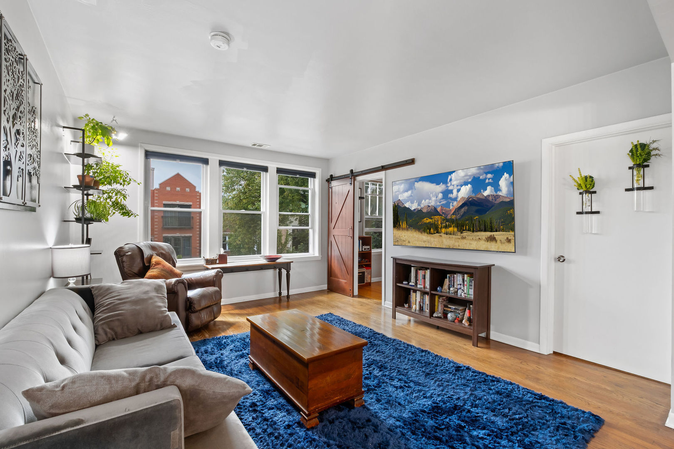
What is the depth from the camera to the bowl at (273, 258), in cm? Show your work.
Opposite edges: (261, 257), (282, 256)
Physical size across the view ~ 34.4 cm
Size in the image = sqrt((282 - 261)**2 + (257 - 256)**2) = 21 px
Focal length ~ 300 px
Distance from the camera = focal length * physical size / size in the image = 300 * 34.4 / 21 = 491.4 cm
